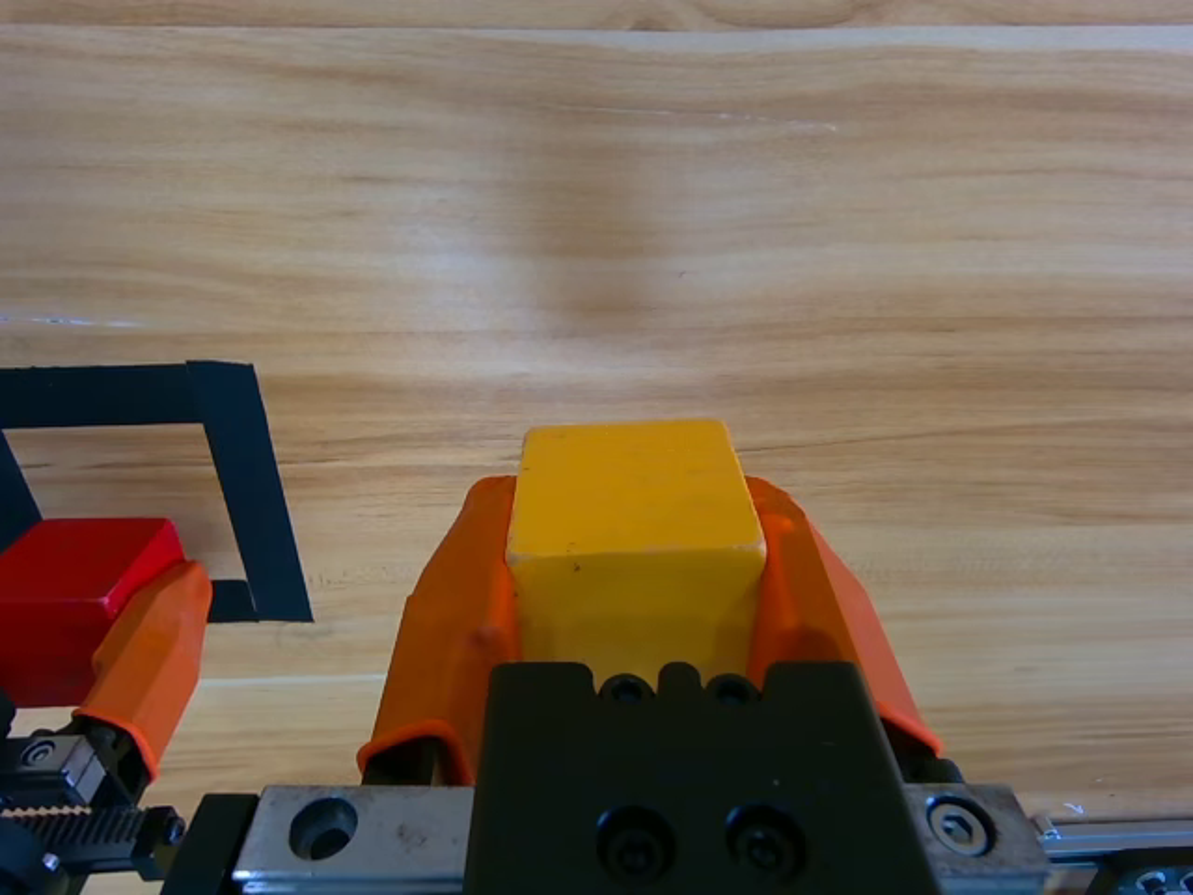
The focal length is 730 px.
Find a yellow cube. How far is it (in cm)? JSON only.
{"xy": [636, 554], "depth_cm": 11.2}
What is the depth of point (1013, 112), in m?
0.19
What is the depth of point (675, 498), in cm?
12.1
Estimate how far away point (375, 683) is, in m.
0.29
